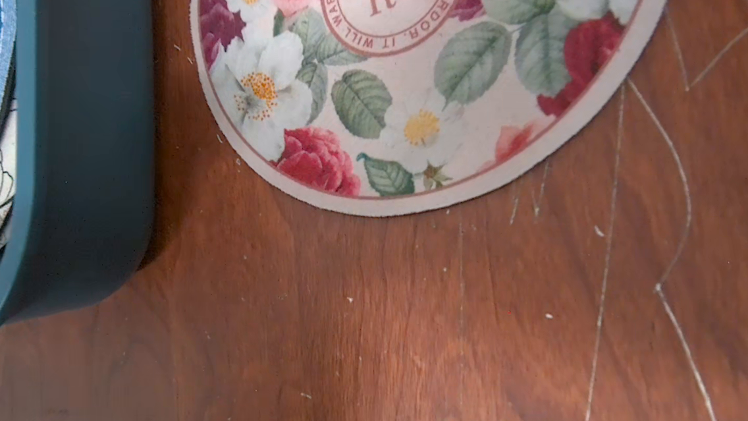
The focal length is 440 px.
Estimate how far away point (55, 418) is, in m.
0.223
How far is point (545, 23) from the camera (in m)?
0.143
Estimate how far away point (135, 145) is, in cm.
17.5
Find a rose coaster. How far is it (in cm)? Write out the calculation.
Location: (414, 15)
Edge pixels: (193, 37), (649, 37)
Span in pixels = 649 - 193 = 456 px
Physical span ≈ 17.0 cm
Distance = focal length * physical span / span in pixels = 440 * 17.0 / 456 = 16.4 cm
